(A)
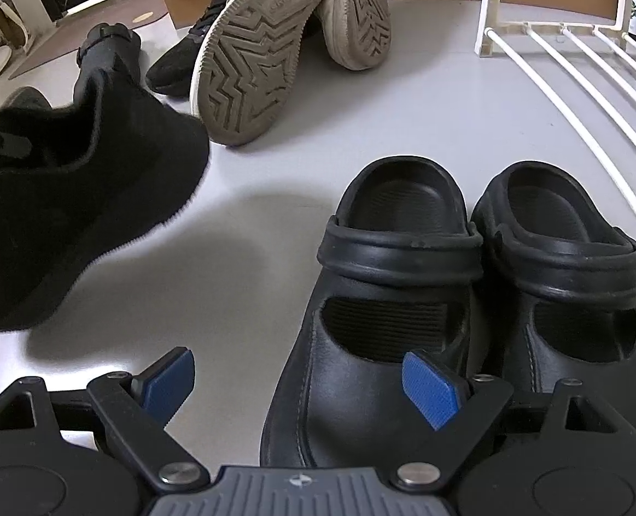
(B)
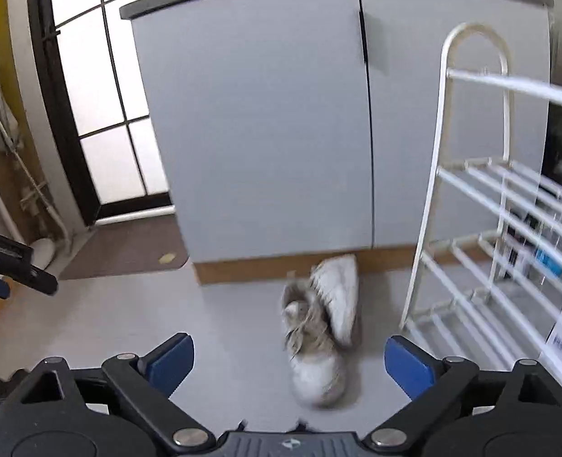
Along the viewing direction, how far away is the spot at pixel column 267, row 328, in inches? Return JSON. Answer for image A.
{"value_in": 11.2}

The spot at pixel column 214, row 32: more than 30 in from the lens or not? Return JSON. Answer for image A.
{"value": false}

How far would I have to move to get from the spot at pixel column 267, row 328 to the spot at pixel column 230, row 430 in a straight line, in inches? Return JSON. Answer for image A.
{"value_in": 3.0}

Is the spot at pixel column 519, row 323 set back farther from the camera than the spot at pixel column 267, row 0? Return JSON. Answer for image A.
{"value": false}

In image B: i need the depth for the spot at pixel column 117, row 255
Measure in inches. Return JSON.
{"value_in": 47.1}

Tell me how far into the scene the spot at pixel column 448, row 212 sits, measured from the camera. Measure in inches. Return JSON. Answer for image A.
{"value_in": 9.9}

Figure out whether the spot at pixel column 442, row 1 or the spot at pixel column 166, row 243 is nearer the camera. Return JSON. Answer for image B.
{"value": "spot at pixel column 442, row 1"}

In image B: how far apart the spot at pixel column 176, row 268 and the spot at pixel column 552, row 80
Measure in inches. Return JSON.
{"value_in": 55.3}

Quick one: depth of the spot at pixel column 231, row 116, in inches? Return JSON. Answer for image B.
{"value_in": 27.8}

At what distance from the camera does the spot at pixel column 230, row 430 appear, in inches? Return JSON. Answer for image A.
{"value_in": 9.7}

